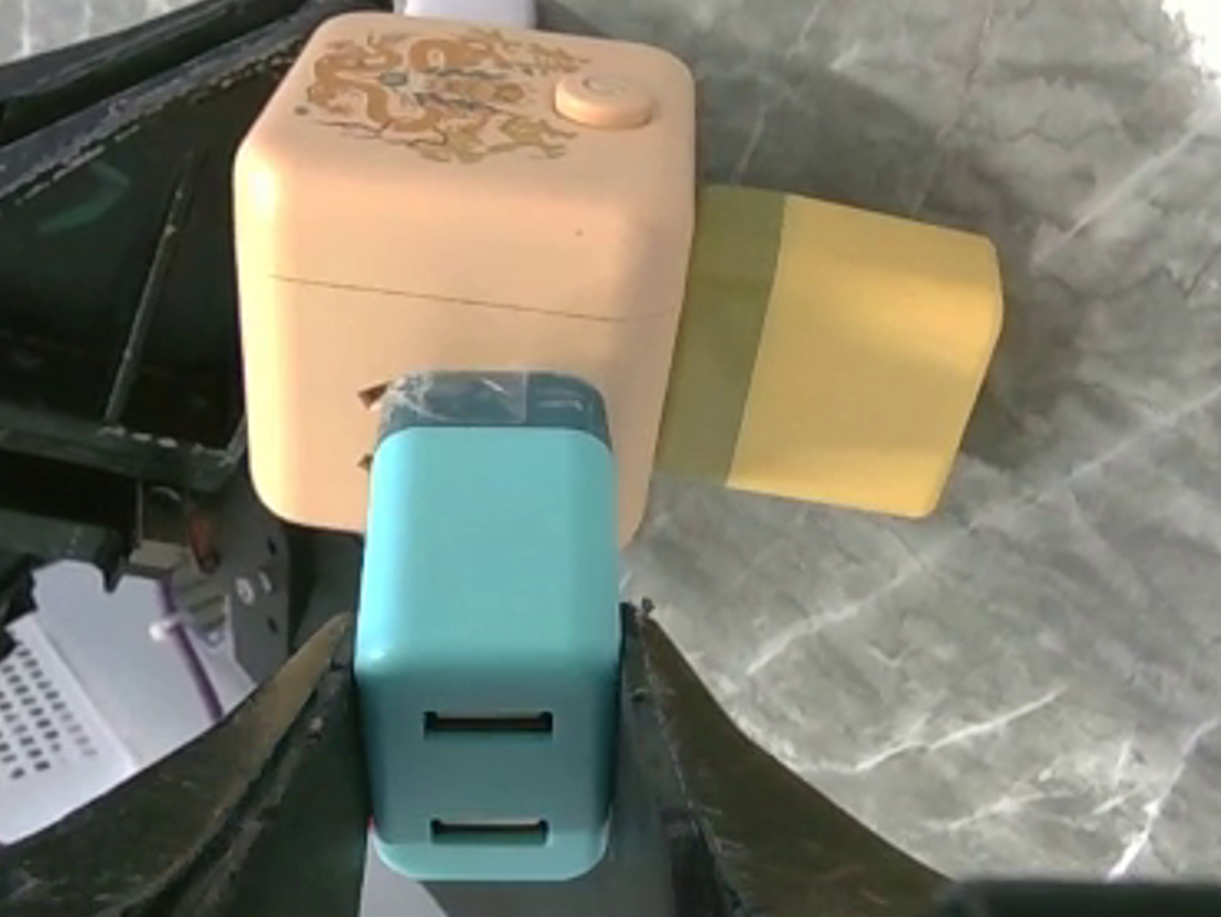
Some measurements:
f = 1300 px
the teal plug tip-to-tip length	5.6cm
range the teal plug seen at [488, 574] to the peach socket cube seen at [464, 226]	4.1cm
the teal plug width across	2.5cm
